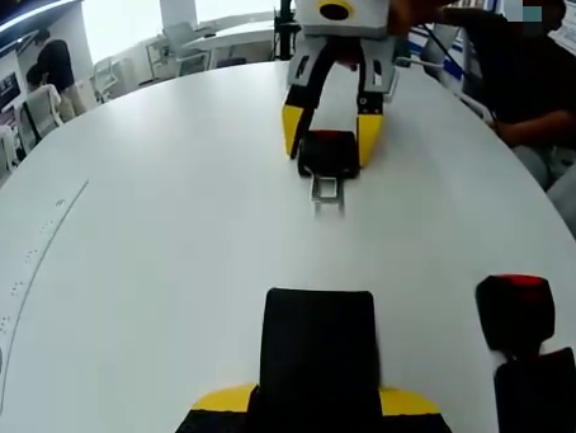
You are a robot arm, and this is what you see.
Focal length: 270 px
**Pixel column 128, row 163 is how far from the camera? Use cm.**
29.2 cm

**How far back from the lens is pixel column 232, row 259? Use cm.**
17.3 cm

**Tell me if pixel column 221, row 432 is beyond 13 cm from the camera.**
No

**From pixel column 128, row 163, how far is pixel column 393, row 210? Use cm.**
30.4 cm

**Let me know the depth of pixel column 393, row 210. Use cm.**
19.5 cm

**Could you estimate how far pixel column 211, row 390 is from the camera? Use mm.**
114 mm

